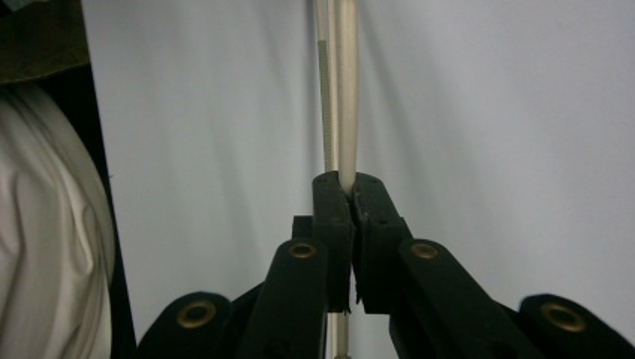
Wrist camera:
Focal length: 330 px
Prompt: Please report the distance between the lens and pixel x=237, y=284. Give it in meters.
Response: 0.209 m

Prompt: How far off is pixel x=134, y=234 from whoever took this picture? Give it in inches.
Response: 8.5 in

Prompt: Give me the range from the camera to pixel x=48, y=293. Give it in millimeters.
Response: 224 mm

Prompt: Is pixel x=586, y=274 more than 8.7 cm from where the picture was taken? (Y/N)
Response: Y

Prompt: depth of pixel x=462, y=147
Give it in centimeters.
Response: 22.6 cm

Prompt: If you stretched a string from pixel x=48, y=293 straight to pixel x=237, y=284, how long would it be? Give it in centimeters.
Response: 13.6 cm

